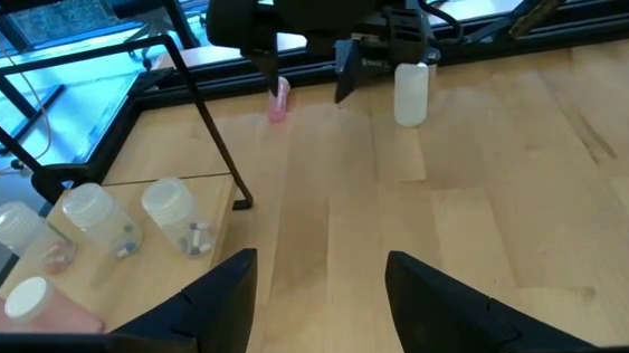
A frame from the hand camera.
Would tapping the pink bottle at <39, 307> from the right move it closer to the middle of the image?

no

Suppose the picture is drawn on a screen starting at its bottom row. Which shows up first, the pink bottle at <39, 307> or the white bottle at <94, 212>?

the pink bottle

From which side should air be blown at the pink bottle at <39, 307> to move it toward the photo's middle, left or right?

left

